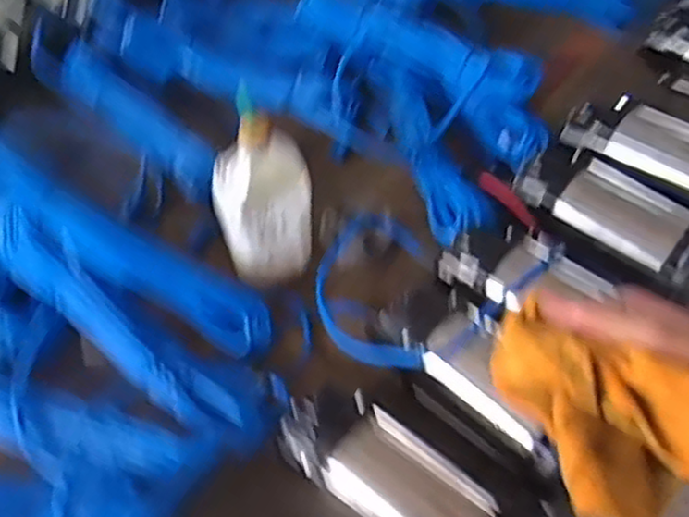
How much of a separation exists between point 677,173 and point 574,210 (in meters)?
0.165

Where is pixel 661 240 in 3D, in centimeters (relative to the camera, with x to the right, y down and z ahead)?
(34.9, -1.9, 76.4)

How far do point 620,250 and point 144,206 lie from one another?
1.928ft

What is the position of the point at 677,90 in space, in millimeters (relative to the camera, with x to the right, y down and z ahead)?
(503, -254, 1055)

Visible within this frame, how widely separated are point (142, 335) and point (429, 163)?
41.4cm

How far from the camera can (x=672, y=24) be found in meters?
1.022

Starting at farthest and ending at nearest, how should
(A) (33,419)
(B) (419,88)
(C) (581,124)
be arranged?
(B) (419,88)
(C) (581,124)
(A) (33,419)

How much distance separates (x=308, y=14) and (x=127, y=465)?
712mm

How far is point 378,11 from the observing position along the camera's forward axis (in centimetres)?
98.6

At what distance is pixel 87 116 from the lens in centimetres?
96.2

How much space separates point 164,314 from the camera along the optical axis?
73.1 cm

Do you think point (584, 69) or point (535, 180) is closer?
point (535, 180)

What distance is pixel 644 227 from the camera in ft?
2.567

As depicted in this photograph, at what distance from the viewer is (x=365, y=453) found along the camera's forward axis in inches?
24.10

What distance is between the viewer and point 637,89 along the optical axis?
1091 mm

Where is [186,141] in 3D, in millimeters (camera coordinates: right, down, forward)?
(-210, -155, 917)

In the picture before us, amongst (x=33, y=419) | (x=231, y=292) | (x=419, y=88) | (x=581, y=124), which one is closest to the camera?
(x=33, y=419)

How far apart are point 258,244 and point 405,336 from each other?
0.204m

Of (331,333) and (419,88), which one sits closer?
(331,333)

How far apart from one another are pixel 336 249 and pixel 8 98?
0.573 meters

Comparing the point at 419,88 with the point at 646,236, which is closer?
the point at 646,236

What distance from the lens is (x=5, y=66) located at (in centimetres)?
101.6

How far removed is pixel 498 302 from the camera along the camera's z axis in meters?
0.743
